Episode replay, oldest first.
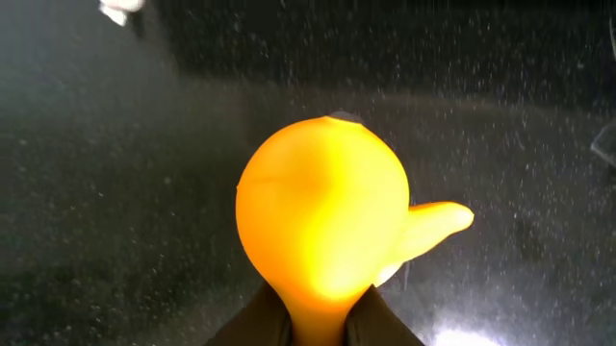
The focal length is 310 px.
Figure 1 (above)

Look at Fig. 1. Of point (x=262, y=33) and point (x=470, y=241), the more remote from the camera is point (x=262, y=33).
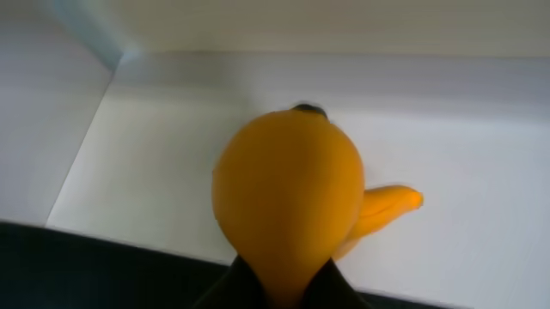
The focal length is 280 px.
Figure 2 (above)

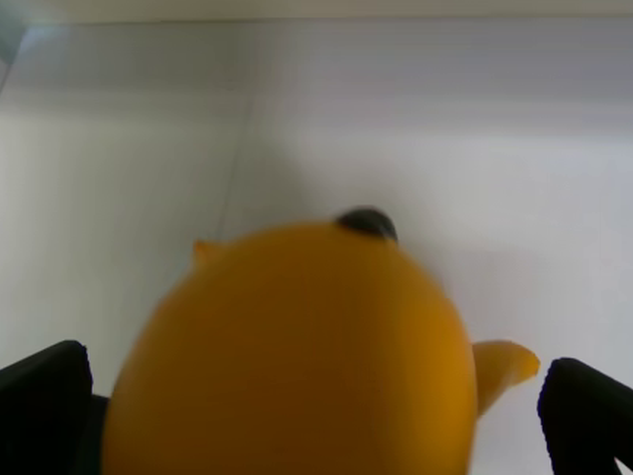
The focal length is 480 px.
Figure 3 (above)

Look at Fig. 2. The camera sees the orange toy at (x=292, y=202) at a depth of 0.075 m.
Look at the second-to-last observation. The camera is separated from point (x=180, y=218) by 0.224 m.
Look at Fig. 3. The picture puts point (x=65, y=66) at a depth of 0.261 m.
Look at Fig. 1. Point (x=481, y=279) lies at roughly 0.191 m from the camera.
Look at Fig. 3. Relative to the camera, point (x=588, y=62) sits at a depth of 0.204 m.
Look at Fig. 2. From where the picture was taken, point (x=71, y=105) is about 0.260 m away.
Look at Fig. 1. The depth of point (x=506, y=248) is 0.194 m.
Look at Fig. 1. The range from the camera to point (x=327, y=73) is 0.239 m.
